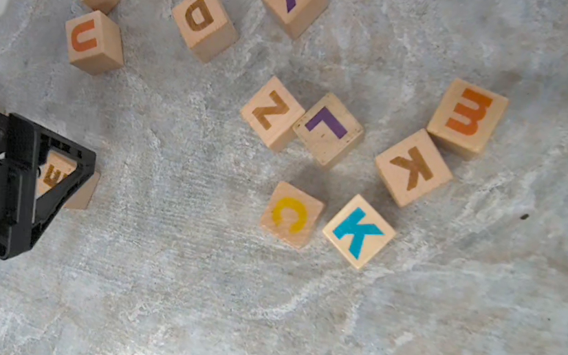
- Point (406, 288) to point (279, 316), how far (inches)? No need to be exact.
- approximately 3 inches
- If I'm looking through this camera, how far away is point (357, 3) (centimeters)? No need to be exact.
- approximately 32 centimeters
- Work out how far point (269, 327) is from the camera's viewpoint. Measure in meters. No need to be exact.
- approximately 0.31 meters
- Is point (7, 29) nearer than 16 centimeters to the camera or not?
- nope
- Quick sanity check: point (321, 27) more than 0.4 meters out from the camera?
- nope
